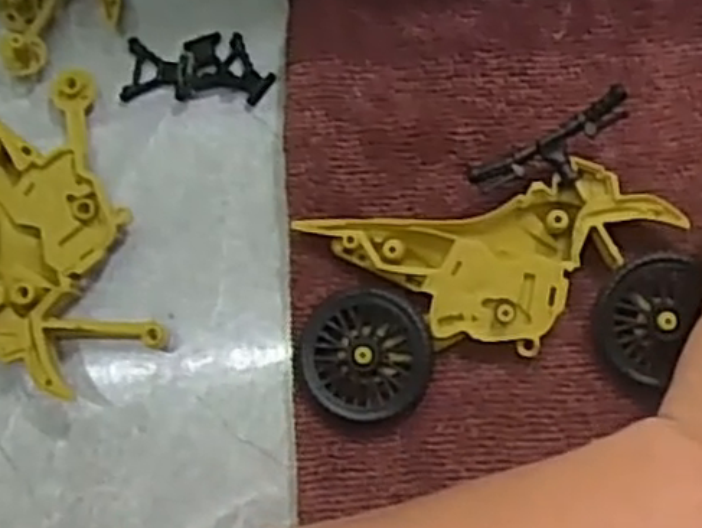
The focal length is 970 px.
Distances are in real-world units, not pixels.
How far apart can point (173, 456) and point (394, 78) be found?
0.131 m

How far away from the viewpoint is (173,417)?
29.5cm

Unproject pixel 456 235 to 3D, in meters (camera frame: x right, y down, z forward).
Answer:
(0.030, -0.008, 0.277)

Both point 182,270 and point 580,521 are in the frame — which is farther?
point 182,270

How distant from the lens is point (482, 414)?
275mm

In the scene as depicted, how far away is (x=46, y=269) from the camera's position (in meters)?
0.298

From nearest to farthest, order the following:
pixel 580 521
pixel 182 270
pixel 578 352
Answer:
pixel 580 521 → pixel 578 352 → pixel 182 270

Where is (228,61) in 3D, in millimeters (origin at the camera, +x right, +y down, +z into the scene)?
(-38, -64, 308)

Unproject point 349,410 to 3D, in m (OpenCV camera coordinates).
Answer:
(0.000, 0.041, 0.273)

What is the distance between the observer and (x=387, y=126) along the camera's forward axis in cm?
28.7

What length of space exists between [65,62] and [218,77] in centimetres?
5.0

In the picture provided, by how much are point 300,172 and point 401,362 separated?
0.064m

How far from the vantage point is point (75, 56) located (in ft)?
1.030

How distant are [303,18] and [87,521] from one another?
0.165m

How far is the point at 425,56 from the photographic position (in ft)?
0.957

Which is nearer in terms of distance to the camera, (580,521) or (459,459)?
(580,521)

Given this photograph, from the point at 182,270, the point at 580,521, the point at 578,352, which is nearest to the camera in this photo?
the point at 580,521

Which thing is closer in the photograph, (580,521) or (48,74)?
(580,521)

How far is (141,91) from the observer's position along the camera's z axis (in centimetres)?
31.1

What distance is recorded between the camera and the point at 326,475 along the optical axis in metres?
0.277

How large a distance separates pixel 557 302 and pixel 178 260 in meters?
0.116

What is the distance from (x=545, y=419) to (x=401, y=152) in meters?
0.088

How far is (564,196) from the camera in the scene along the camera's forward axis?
0.273 metres
